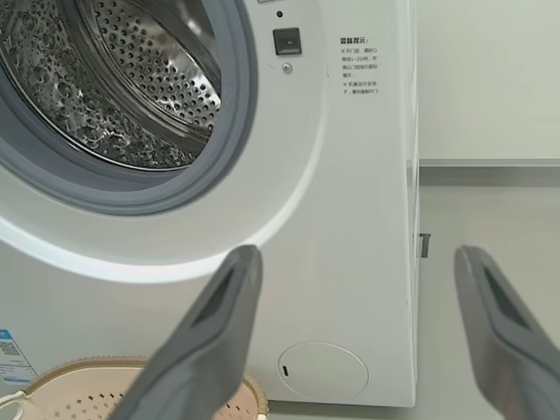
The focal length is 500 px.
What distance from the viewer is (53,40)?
0.830 meters

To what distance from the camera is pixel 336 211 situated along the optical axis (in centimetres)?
46.8

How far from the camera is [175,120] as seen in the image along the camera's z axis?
92.1 cm

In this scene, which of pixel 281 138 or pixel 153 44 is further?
pixel 153 44

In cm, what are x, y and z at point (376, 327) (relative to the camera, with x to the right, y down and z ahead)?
(10.7, 13.0, 52.9)

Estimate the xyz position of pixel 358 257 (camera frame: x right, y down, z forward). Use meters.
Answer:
(0.079, 0.048, 0.488)

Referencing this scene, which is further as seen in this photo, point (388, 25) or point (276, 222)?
point (276, 222)

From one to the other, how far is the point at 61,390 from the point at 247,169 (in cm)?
34.6

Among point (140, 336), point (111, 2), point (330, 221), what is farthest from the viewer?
point (111, 2)

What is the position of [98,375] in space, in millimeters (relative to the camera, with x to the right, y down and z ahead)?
(-212, 194, 586)

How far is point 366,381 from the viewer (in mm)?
576

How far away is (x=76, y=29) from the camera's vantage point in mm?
874

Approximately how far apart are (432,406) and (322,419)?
148 millimetres

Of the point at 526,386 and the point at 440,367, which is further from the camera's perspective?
the point at 440,367

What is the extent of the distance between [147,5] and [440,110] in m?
0.590

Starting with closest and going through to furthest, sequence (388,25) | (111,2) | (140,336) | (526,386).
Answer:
(526,386), (388,25), (140,336), (111,2)

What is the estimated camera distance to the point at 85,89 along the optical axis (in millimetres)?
853

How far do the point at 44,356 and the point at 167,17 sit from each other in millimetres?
545

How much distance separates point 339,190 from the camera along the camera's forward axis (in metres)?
0.456

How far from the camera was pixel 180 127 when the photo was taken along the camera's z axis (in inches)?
36.41

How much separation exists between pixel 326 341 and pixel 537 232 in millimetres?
591

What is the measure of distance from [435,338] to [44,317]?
0.542 meters

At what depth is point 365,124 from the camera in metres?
0.421
